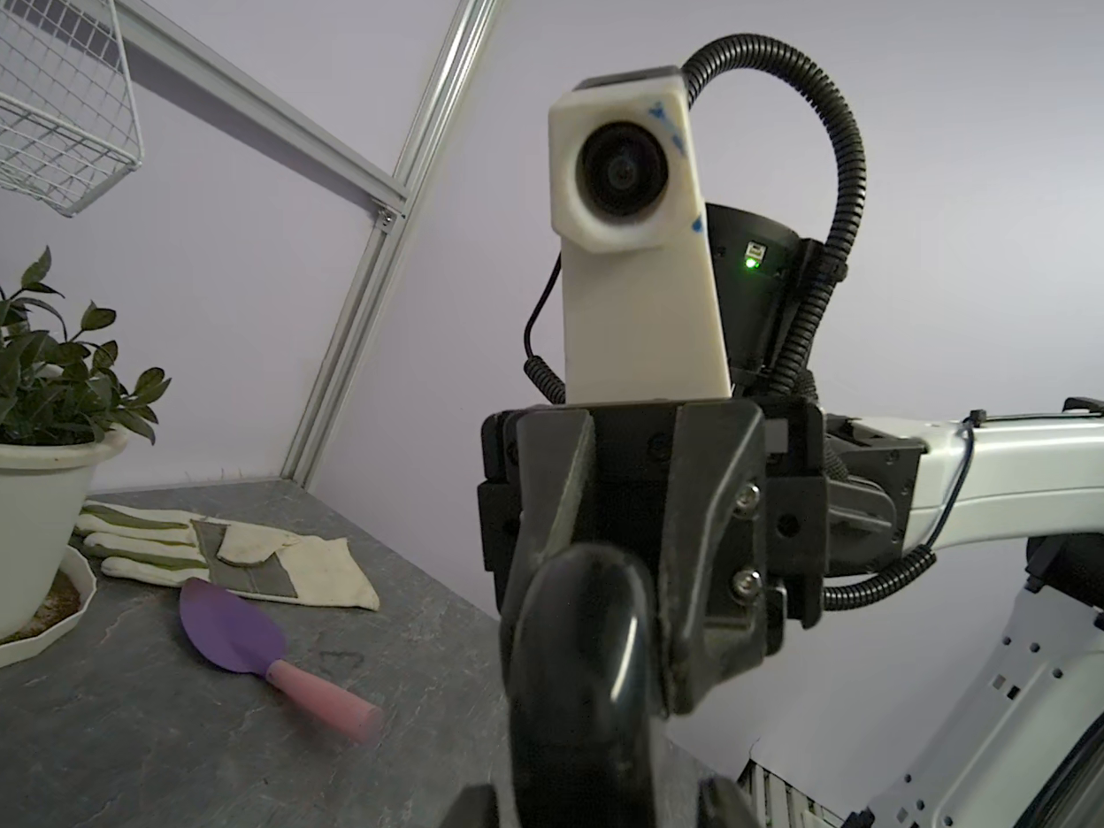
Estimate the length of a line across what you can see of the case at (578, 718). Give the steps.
True span ≈ 2.1 cm
Edge pixels: (509, 723), (657, 714)
Apparent span = √((657 - 509)² + (723 - 714)²) = 148 px
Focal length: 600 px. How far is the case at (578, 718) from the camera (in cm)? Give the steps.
Distance = focal length × true span / apparent span = 600 × 2.1 / 148 = 8.5 cm
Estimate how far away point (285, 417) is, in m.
0.817
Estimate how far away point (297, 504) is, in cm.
77.1
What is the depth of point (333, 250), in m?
0.761
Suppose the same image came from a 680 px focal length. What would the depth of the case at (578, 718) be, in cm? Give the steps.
Distance = focal length × true span / apparent span = 680 × 2.1 / 148 = 9.6 cm
